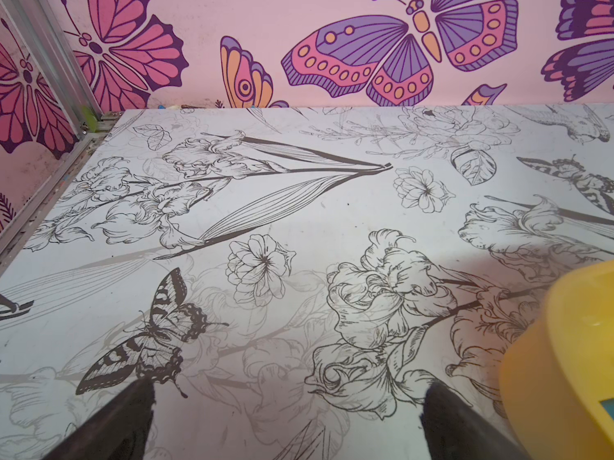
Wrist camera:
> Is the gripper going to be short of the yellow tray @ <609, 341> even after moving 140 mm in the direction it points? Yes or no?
No
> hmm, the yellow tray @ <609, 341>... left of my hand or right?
Right, that's it.
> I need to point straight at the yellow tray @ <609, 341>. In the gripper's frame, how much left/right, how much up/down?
Move 200 mm to the right and 44 mm down.
